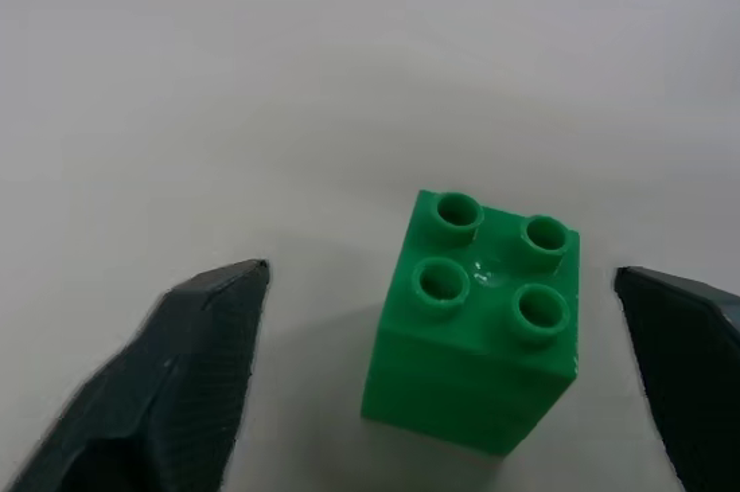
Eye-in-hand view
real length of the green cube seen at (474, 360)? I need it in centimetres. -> 4.5 cm
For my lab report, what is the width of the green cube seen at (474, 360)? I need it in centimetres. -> 3.0 cm
